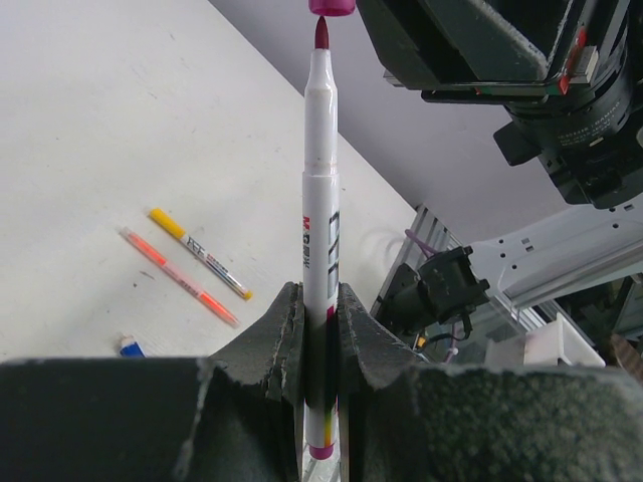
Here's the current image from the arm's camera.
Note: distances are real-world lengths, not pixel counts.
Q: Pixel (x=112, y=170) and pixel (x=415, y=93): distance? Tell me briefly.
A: Pixel (x=112, y=170) and pixel (x=415, y=93) sit about 52.2 cm from each other.
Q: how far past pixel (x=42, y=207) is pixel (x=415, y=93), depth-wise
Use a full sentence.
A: Pixel (x=415, y=93) is farther from the camera than pixel (x=42, y=207) by 34.5 cm.
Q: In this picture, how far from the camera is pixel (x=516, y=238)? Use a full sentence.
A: In this image, the depth of pixel (x=516, y=238) is roughly 46.7 cm.
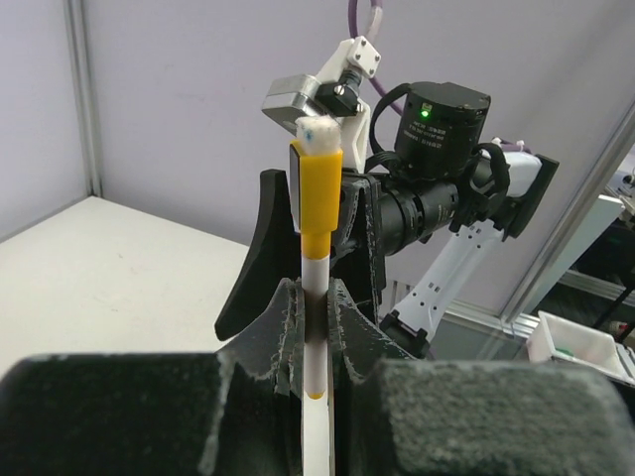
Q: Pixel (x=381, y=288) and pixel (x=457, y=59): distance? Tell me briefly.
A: Pixel (x=381, y=288) and pixel (x=457, y=59) sit about 54.9 cm from each other.
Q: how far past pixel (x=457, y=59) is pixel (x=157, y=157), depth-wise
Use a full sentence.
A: Pixel (x=157, y=157) is farther from the camera than pixel (x=457, y=59) by 23.5 cm.
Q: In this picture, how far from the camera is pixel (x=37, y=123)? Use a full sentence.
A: In this image, the depth of pixel (x=37, y=123) is roughly 75.6 cm.
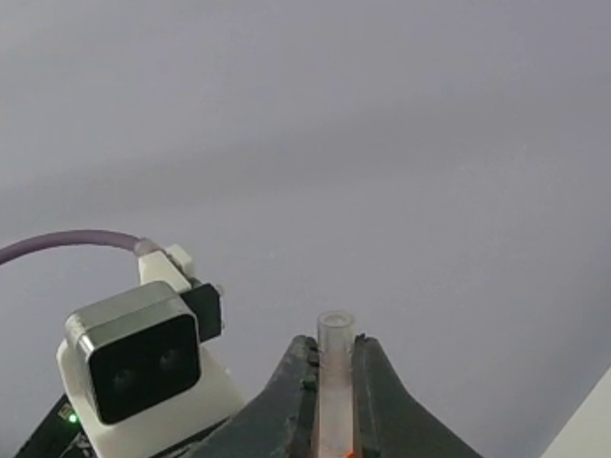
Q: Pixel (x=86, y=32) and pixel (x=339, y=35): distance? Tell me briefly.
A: Pixel (x=86, y=32) and pixel (x=339, y=35) sit about 25.1 cm from each other.
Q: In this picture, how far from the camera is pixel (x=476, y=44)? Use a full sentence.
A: In this image, the depth of pixel (x=476, y=44) is roughly 72.9 cm.
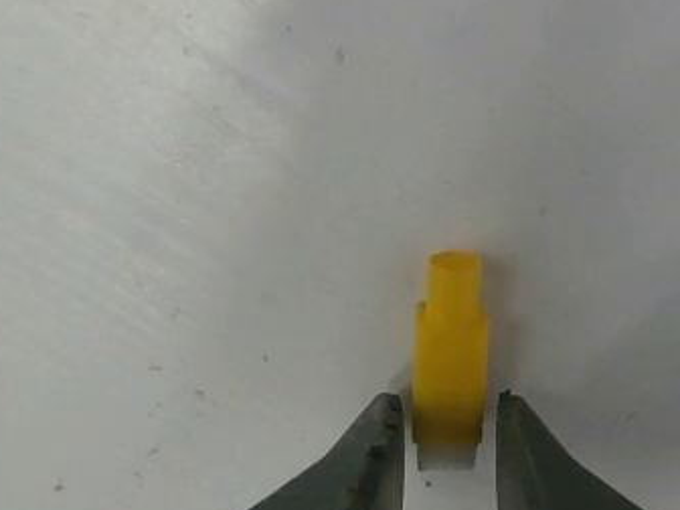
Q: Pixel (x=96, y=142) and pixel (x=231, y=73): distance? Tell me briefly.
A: Pixel (x=96, y=142) and pixel (x=231, y=73) sit about 2.6 cm from each other.
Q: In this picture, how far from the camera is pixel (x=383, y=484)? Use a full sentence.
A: In this image, the depth of pixel (x=383, y=484) is roughly 12.0 cm.
